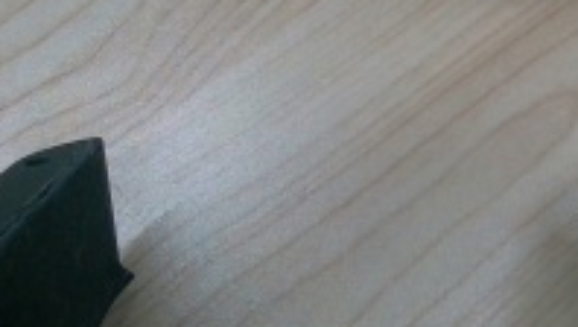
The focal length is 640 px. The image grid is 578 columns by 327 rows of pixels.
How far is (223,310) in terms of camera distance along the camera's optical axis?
4.18 inches

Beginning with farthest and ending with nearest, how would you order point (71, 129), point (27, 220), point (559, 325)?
point (71, 129), point (559, 325), point (27, 220)

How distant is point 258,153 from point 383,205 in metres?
0.03

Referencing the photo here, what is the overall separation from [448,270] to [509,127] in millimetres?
32

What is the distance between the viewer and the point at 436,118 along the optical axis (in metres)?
0.12

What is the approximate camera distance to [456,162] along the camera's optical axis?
0.12 meters

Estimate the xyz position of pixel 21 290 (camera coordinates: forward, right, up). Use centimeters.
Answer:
(7.1, -2.9, -1.4)

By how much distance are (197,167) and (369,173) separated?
1.25 inches

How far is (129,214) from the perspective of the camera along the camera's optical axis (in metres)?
0.12

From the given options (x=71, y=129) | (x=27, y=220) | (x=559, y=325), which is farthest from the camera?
(x=71, y=129)

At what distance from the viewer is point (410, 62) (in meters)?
0.13

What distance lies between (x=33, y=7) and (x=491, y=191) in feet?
0.33

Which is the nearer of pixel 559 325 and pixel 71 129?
pixel 559 325

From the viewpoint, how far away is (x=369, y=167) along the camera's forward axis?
11.7cm

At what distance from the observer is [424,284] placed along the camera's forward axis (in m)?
0.11

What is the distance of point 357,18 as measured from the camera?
13.2cm

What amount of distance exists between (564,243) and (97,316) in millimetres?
78

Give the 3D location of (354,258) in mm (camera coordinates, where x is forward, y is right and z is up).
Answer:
(109, 12, -17)

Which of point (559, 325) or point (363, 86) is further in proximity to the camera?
point (363, 86)

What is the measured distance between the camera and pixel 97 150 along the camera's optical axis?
0.09m

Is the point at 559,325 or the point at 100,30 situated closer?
the point at 559,325

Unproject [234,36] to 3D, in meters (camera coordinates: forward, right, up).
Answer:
(0.131, -0.011, 0.026)
